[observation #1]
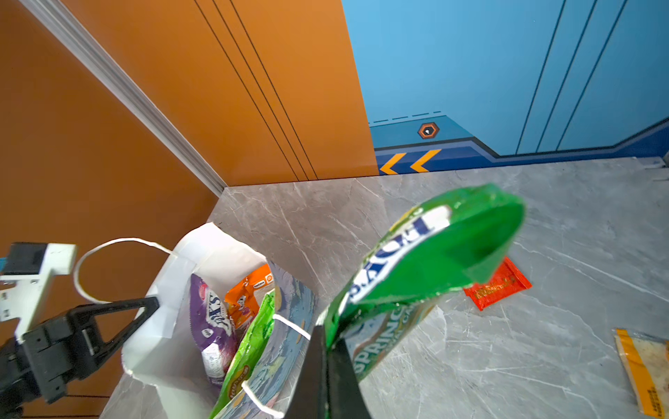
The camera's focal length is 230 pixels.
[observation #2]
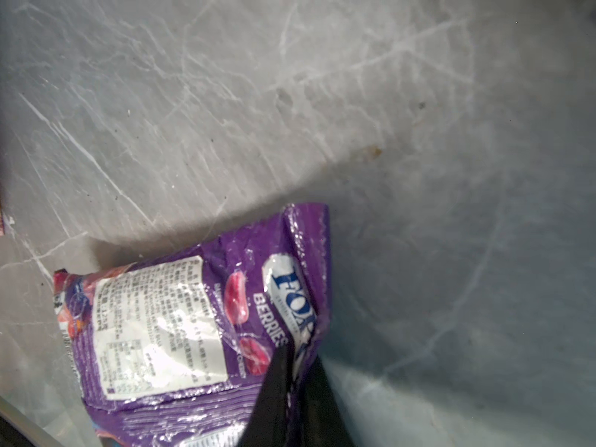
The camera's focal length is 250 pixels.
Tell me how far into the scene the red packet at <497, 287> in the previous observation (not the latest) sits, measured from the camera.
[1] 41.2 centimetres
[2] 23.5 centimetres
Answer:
1
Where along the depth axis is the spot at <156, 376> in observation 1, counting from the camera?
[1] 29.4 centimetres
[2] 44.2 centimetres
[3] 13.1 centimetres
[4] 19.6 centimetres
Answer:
1
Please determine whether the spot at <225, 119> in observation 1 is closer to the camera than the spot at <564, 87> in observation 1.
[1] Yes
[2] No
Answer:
2
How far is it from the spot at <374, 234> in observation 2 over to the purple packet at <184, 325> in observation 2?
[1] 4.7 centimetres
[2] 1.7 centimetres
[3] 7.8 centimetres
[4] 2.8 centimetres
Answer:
3
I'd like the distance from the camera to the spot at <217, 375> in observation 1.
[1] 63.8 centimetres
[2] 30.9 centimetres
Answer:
2
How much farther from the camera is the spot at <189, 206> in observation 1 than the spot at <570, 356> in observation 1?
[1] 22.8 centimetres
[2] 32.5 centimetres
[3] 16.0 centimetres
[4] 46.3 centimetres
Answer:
4
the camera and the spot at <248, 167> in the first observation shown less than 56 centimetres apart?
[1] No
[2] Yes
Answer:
1
